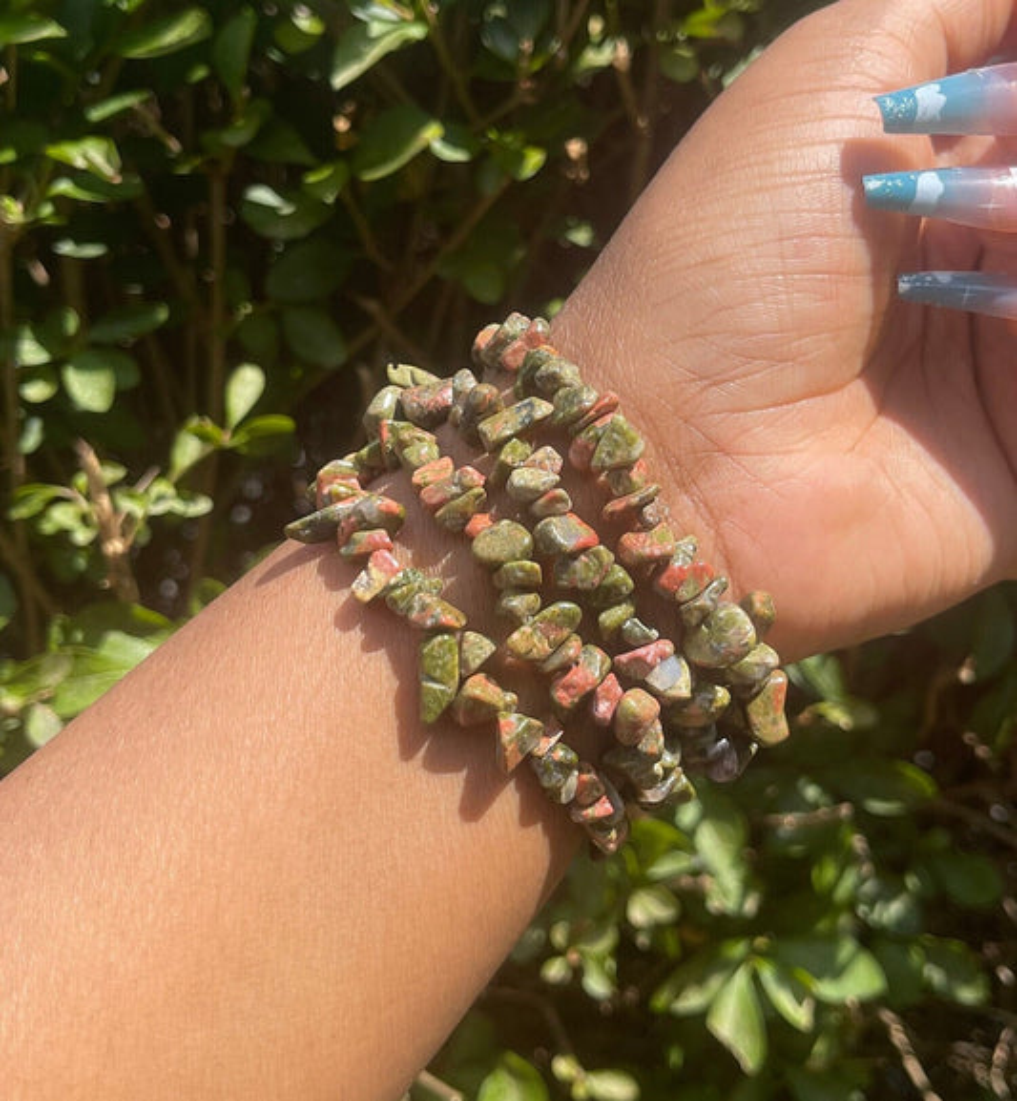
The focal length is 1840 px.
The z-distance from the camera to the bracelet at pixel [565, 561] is 25.4cm.
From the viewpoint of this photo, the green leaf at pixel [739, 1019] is 31.7cm away.
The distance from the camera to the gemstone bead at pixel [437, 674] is 25.1cm.
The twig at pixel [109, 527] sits 30.6cm from the camera.
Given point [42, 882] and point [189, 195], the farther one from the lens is point [189, 195].
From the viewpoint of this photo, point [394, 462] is 26.9cm away.
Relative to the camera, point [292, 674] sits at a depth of 26.0cm.
